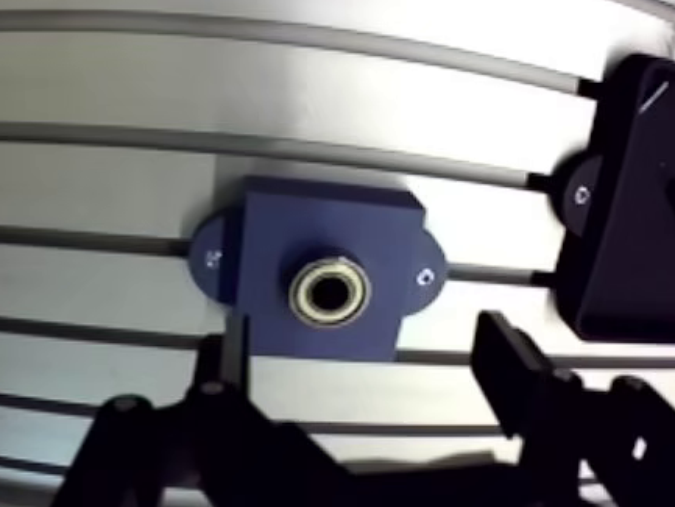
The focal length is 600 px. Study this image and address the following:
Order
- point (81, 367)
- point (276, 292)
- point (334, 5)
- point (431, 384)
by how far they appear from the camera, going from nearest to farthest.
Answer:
point (334, 5) < point (276, 292) < point (81, 367) < point (431, 384)

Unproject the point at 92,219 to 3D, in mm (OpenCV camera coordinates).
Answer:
(-109, -16, 253)

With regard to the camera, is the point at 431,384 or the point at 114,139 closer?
the point at 114,139

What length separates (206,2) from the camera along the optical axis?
223 millimetres

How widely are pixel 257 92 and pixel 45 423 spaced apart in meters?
0.21

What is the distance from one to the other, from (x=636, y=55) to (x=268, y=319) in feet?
0.71

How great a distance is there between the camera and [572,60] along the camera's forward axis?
0.25 meters

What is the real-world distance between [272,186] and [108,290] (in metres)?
0.10

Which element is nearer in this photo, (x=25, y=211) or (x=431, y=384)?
(x=25, y=211)

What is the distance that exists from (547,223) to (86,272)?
0.740 ft

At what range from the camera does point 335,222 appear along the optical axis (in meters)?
0.24

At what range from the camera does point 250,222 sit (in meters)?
0.24

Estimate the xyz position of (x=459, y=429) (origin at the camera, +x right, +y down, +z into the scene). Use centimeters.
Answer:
(7.4, 10.4, 34.2)

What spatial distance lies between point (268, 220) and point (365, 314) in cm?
6.1

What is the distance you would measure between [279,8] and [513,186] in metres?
0.14

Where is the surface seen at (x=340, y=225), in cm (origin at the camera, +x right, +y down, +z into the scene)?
(0.1, -1.1, 24.6)

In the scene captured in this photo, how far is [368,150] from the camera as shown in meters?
0.27

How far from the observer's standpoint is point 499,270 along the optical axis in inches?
11.95

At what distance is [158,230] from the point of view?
0.26m

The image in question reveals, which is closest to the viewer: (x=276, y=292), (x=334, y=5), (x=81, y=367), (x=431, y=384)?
(x=334, y=5)

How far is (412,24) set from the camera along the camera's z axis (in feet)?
0.79

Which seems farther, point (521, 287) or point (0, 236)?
point (521, 287)

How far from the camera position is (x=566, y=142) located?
0.890 ft
